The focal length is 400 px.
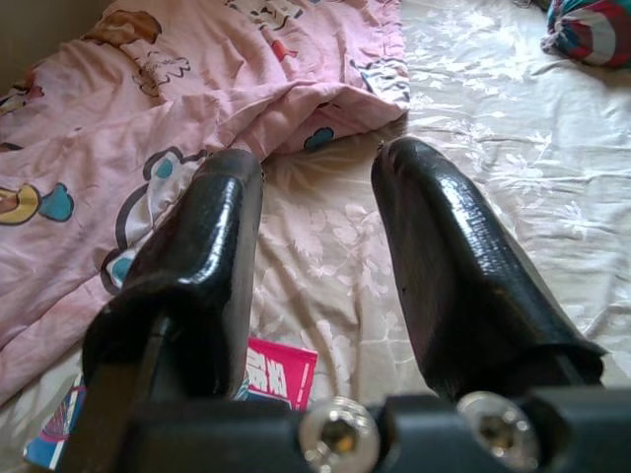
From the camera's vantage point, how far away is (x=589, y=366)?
66 mm

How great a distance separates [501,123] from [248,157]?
0.72 metres

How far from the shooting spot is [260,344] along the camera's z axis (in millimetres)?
395

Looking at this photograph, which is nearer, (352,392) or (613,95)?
(352,392)

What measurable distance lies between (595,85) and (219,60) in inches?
29.32

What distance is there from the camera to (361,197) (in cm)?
55.1

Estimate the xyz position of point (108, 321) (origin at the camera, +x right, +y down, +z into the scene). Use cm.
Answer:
(-3.5, 1.5, 6.7)

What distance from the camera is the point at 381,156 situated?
0.10m

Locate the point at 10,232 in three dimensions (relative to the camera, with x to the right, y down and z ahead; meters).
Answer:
(-0.314, 0.000, 0.406)

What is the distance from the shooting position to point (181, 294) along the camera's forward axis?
0.221 ft

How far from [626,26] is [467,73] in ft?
0.98

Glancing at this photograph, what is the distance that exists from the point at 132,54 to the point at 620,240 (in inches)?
32.84

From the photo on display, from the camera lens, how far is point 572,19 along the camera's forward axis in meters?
0.81

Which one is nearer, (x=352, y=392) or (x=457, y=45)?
(x=352, y=392)

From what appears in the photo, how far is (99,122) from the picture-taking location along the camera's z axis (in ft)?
1.89

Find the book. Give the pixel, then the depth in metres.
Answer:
(279, 377), 0.375 metres

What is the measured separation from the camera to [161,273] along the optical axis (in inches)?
2.79
